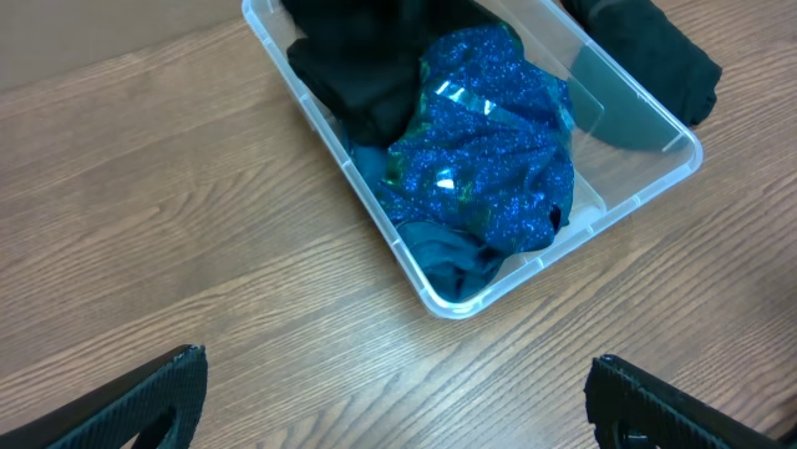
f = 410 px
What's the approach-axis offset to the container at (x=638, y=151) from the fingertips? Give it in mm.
310mm
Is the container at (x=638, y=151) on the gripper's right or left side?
right
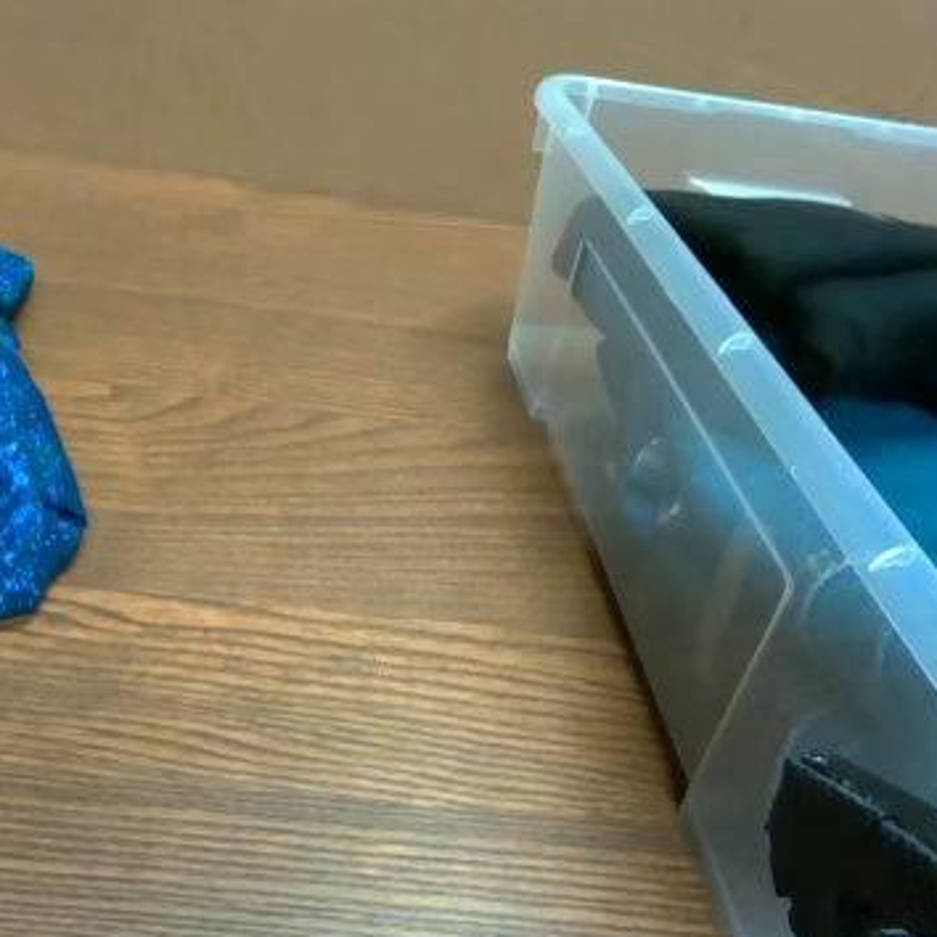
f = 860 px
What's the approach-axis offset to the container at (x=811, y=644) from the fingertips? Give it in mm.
95mm
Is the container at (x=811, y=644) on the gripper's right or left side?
right
